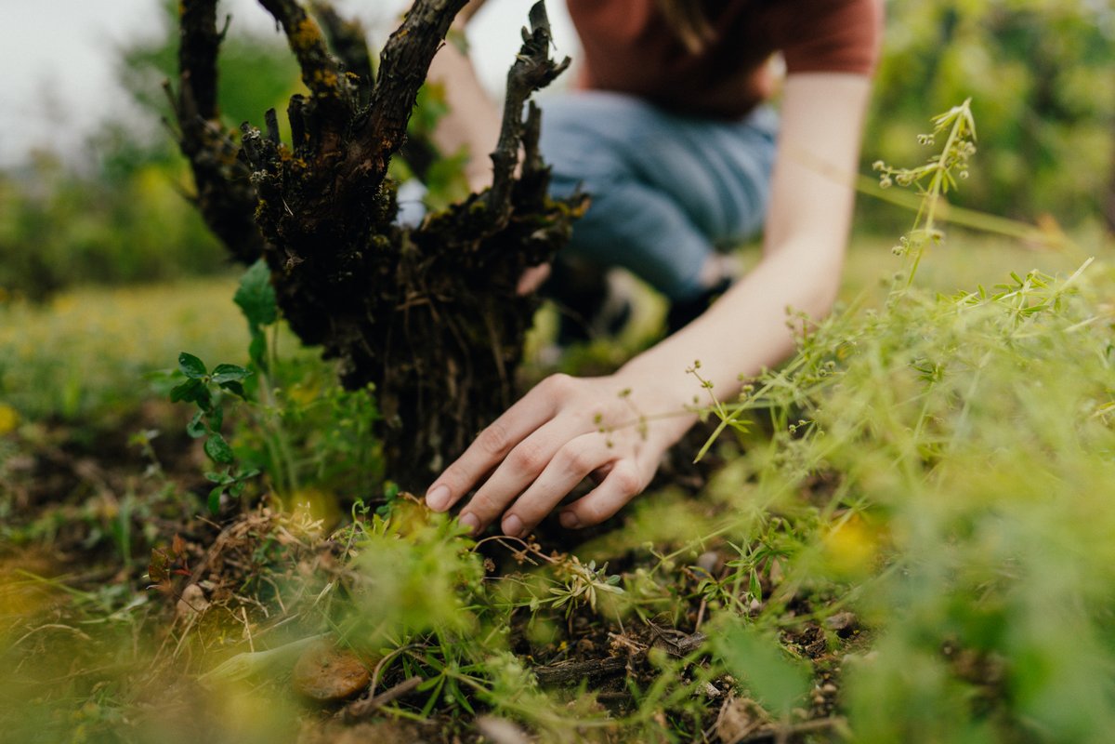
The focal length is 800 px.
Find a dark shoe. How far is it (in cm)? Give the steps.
Location: (584, 303)
Edges: (553, 263), (612, 335)
Size in pixels = √((612 − 553)² + (335 − 263)²) = 93 px
Physical size ≈ 13.6 cm
Depth = focal length × physical size / size in pixels = 800 × 13.6 / 93 = 117.0 cm
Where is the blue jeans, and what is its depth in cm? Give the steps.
Location: (658, 184)
Edges: (542, 149), (765, 213)
Size in pixels = √((765 − 542)² + (213 − 149)²) = 232 px
Physical size ≈ 28.5 cm
Depth = focal length × physical size / size in pixels = 800 × 28.5 / 232 = 98.3 cm
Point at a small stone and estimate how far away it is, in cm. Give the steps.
Location: (329, 672)
Edges: (295, 670), (370, 676)
Size in pixels = √((370 − 295)² + (676 − 670)²) = 75 px
Physical size ≈ 4.1 cm
Depth = focal length × physical size / size in pixels = 800 × 4.1 / 75 = 43.7 cm
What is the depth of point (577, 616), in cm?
49.5
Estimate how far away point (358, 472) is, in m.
0.578
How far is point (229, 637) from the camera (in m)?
0.451
